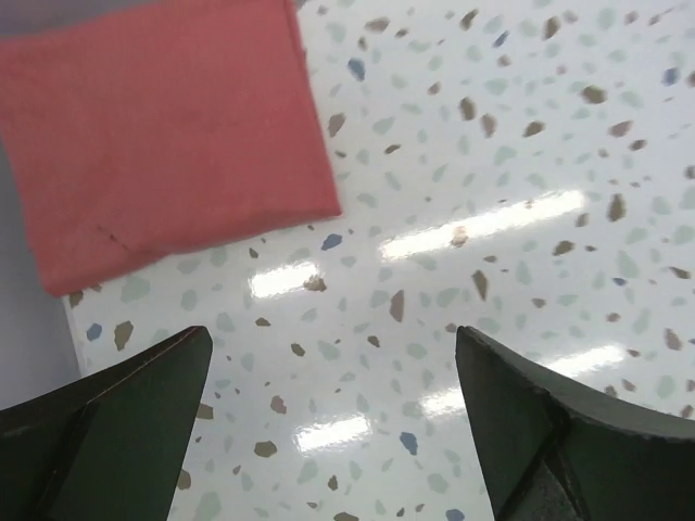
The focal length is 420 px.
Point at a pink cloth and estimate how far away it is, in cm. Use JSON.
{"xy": [160, 129], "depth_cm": 36.8}
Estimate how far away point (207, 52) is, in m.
0.371
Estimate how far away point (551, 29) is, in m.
0.372
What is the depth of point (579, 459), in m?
0.070
